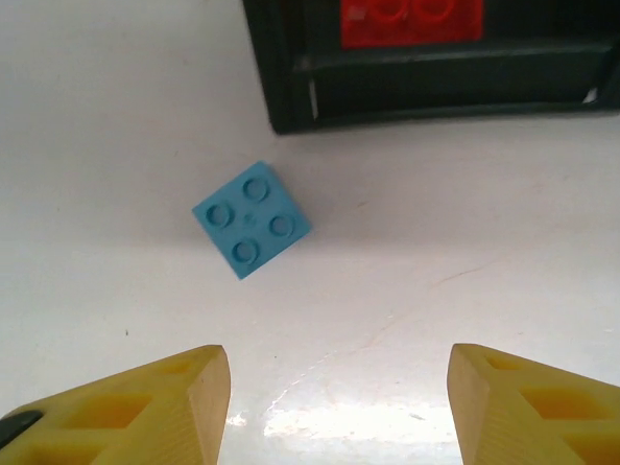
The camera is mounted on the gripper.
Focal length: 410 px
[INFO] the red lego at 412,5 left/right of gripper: Right.
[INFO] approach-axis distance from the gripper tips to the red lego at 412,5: 86 millimeters.
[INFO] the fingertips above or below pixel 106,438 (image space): Above.
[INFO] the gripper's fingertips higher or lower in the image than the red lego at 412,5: Lower.
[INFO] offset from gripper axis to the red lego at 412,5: 25 millimeters to the right, 76 millimeters up.
